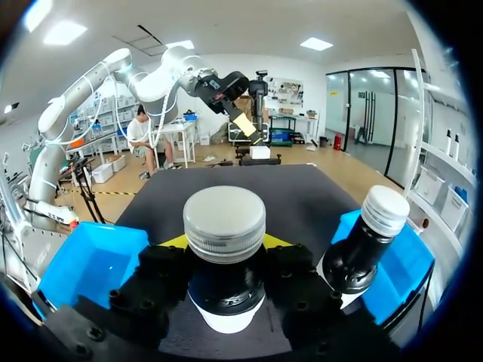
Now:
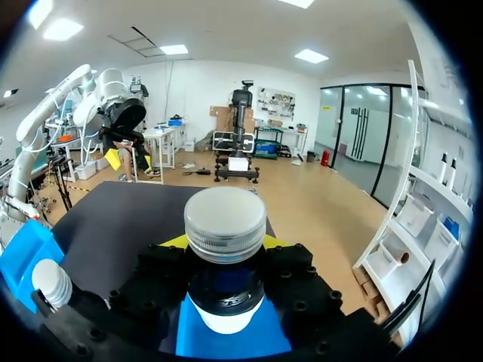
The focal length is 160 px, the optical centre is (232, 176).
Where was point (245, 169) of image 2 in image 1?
[268, 156]
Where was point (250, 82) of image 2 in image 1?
[265, 72]
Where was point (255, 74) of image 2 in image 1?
[262, 64]
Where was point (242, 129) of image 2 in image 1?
[261, 118]
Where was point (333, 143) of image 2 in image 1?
[344, 127]
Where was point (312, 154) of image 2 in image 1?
[325, 139]
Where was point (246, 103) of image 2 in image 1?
[263, 93]
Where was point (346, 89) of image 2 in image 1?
[351, 74]
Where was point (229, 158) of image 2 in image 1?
[251, 148]
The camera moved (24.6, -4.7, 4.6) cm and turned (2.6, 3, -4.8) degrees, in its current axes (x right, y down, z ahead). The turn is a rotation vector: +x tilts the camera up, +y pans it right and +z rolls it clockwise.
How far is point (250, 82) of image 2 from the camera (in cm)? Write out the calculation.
Same point in image 1: (265, 72)
Lens distortion: too large to triangulate
Estimated depth ≈ 213.8 cm
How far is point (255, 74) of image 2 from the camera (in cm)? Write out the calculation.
Same point in image 1: (262, 64)
Lens distortion: too large to triangulate
Estimated depth ≈ 364.4 cm
